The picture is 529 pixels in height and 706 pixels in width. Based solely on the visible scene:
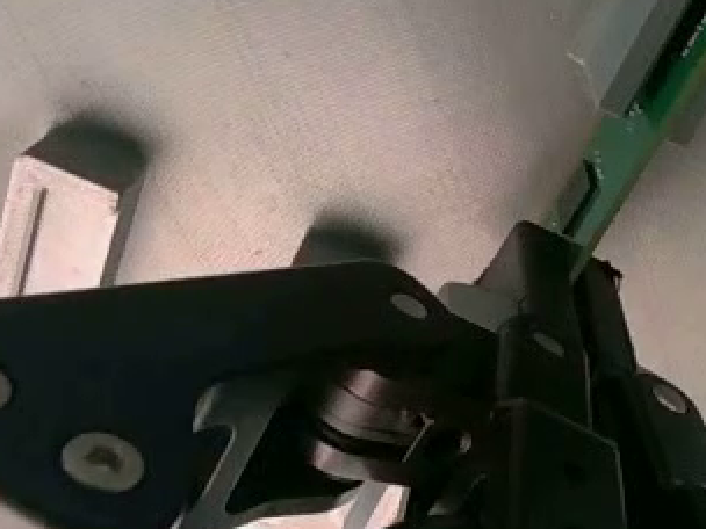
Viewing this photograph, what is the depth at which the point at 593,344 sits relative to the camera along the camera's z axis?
0.437 feet

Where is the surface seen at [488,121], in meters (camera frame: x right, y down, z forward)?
(0.023, -0.024, 0.156)

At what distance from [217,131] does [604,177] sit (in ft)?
0.217

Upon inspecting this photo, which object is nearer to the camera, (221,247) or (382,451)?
(382,451)

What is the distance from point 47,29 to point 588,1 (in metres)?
0.088

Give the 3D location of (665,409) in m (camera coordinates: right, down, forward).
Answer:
(0.043, 0.020, 0.121)

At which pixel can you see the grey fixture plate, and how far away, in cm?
(258, 40), 15.6 cm

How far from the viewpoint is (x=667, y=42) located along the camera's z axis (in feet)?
0.424

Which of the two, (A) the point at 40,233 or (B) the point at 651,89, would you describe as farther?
(A) the point at 40,233

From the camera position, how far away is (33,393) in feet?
0.269

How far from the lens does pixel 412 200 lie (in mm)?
164

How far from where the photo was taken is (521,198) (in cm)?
16.1

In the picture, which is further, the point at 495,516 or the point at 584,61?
the point at 584,61

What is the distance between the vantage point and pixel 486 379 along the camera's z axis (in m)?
0.122

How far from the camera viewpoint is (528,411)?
0.097 m

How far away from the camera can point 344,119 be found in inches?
6.28

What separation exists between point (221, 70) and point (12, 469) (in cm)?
9.8
